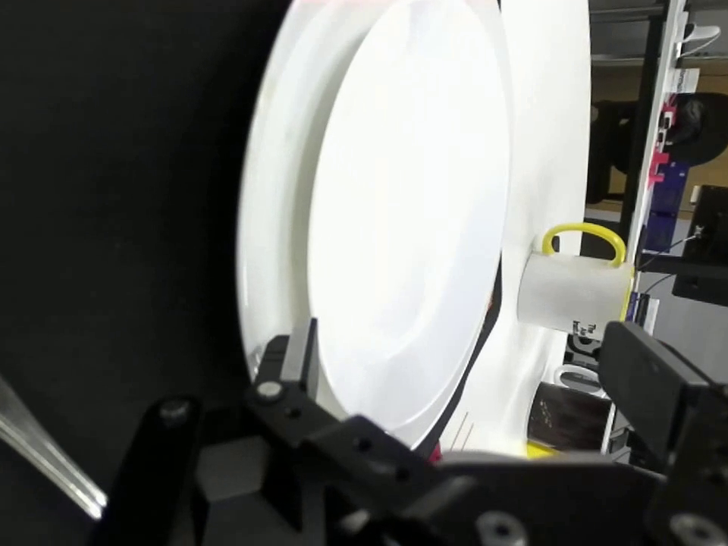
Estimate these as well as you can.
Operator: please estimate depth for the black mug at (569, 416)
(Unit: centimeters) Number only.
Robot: 70.9
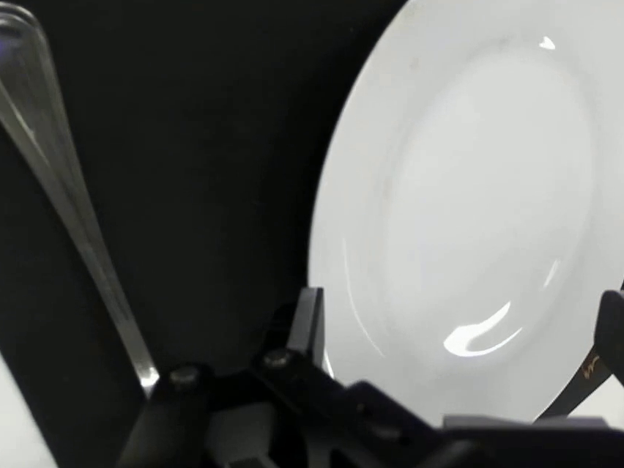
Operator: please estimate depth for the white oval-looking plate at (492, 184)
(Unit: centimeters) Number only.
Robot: 23.5
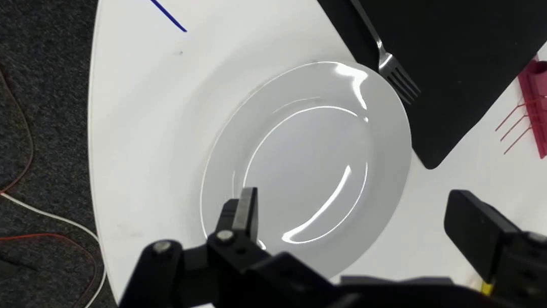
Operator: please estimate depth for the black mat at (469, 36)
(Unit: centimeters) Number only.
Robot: 39.1
